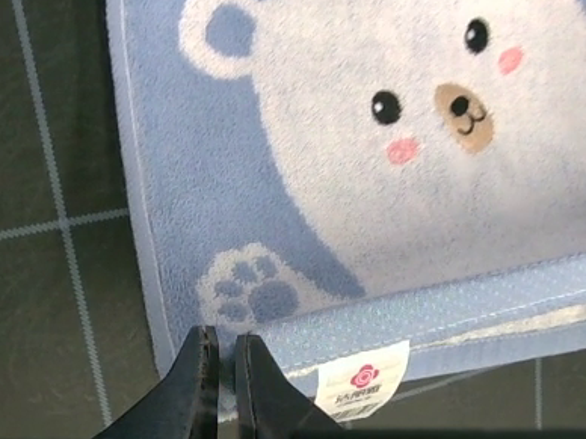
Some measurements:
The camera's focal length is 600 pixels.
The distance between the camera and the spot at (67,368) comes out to 21.8 cm.
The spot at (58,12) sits 20.6 cm from the camera.
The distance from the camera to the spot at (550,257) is 25.2 cm.
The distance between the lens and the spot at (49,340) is 21.4 cm.
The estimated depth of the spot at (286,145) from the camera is 23.1 cm.
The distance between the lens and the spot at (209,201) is 21.8 cm.
